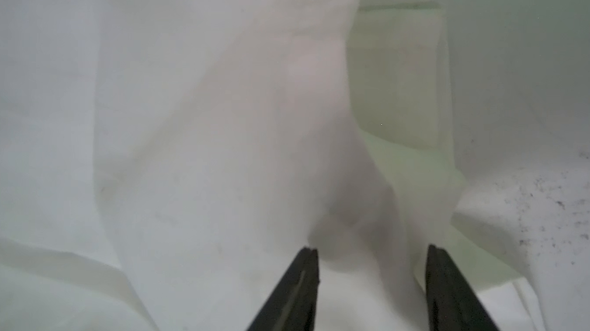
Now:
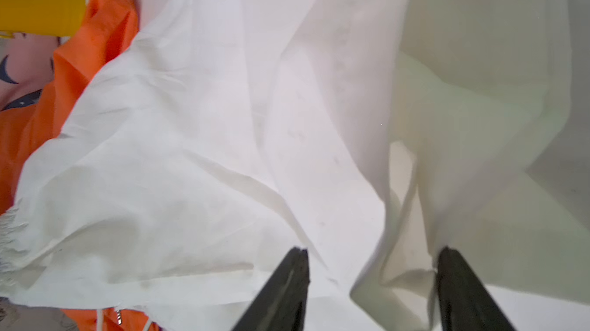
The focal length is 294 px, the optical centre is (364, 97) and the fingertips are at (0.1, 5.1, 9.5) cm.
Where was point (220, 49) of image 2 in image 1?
[47, 75]
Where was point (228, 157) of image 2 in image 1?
[31, 229]
